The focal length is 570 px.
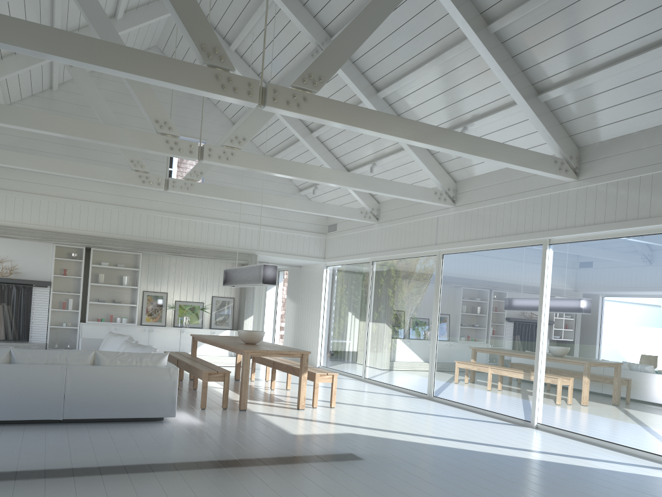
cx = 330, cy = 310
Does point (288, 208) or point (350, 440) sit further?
point (288, 208)

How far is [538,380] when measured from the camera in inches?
285

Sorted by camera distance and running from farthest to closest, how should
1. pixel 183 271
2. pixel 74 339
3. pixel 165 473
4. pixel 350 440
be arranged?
pixel 183 271, pixel 74 339, pixel 350 440, pixel 165 473

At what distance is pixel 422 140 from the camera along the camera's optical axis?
19.2 ft

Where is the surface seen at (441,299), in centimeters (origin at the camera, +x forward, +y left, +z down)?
(913, -178, -19)

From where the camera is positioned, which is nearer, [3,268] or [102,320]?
[3,268]

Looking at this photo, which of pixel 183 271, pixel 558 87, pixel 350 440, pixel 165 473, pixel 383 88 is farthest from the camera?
pixel 183 271

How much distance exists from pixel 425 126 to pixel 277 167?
95.7 inches

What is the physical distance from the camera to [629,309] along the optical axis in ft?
20.4

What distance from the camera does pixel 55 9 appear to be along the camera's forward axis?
748cm

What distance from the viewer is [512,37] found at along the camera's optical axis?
6175 mm

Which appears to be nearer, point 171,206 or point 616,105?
point 616,105

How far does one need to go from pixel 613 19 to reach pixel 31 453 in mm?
6392

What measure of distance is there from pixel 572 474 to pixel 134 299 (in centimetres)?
924

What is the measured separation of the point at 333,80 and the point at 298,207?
2.35m

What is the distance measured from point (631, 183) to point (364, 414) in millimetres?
4115

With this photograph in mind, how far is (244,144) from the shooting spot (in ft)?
24.3

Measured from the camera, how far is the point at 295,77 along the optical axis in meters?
7.69

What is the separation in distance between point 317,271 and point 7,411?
8699 millimetres

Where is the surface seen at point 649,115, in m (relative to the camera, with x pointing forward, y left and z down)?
(5.94, -3.32, -2.04)

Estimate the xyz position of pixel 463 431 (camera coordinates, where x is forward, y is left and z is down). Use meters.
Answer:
(6.67, -1.56, 1.41)

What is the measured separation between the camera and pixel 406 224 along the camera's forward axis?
10115mm

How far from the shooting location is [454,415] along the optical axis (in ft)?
25.5
